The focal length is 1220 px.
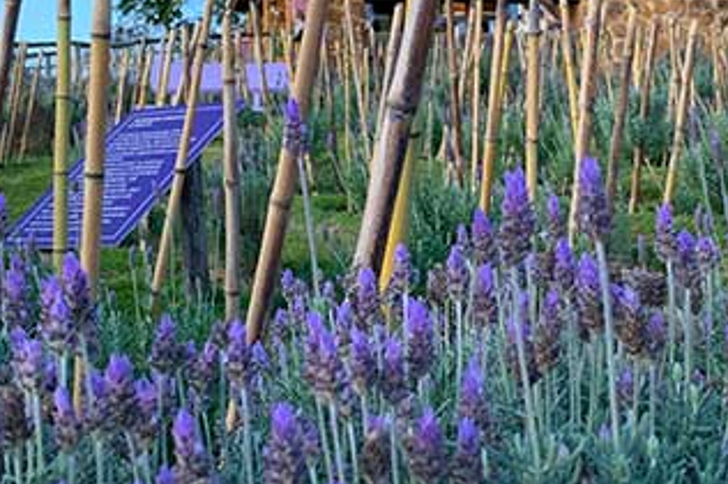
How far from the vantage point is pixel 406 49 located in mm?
2294

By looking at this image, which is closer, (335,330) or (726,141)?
(335,330)

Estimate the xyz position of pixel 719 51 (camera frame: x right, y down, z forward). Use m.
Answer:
(2.36, -1.26, 7.90)

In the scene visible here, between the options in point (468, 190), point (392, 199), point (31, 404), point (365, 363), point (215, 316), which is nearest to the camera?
point (365, 363)

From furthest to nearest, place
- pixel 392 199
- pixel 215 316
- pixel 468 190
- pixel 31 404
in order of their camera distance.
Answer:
pixel 468 190, pixel 215 316, pixel 392 199, pixel 31 404

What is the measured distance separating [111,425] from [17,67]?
10.5 meters

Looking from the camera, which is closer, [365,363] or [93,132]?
[365,363]

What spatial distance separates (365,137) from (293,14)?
185 inches

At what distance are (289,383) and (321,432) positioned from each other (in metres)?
0.47

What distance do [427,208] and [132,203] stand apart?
1455mm

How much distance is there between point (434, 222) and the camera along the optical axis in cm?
445

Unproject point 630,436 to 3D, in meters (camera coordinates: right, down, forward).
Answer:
(0.34, 0.25, 1.56)

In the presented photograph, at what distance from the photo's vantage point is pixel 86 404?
1.51m

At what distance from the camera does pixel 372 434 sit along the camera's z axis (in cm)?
136

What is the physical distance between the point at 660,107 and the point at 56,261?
5.49 metres

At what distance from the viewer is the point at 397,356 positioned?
1.57 meters

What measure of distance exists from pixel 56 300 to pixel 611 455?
0.73 m

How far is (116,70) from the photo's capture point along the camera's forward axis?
1118 centimetres

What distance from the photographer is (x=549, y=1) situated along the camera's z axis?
10.8m

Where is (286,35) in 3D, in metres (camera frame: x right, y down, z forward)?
(-0.51, -1.37, 8.03)

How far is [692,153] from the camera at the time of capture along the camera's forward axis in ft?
18.9

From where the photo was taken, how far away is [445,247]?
4.22m

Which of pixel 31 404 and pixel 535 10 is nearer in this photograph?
pixel 31 404
